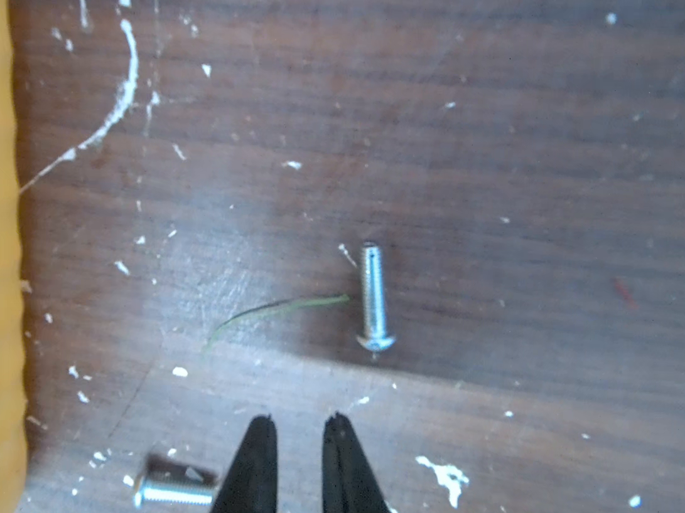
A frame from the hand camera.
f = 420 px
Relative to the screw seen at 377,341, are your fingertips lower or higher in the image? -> lower
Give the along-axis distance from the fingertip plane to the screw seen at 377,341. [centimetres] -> 2.0
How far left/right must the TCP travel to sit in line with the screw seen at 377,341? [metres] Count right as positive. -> 0.021
